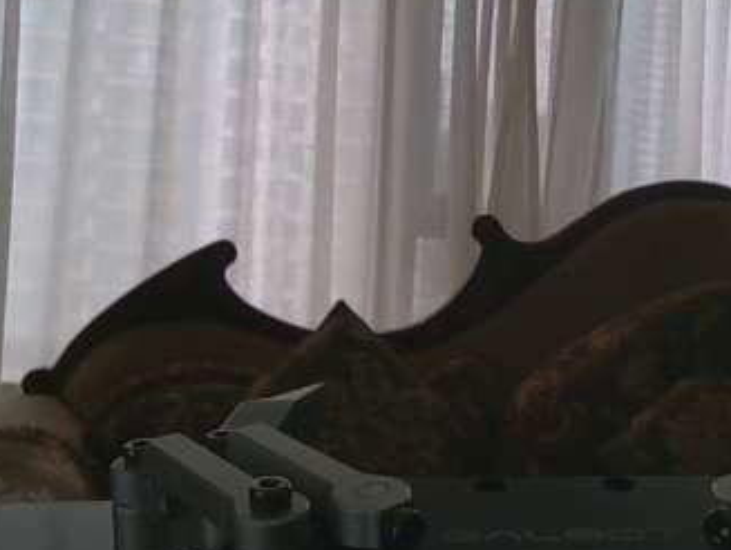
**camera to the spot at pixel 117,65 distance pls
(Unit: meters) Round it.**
2.30 meters.

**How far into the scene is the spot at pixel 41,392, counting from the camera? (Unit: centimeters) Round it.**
174 centimeters.

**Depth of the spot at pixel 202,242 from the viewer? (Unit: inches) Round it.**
93 inches.

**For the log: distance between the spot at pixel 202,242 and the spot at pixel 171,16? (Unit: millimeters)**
590 millimeters.

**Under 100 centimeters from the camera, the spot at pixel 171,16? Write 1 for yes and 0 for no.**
0

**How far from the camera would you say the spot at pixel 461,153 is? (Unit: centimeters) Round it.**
247 centimeters.

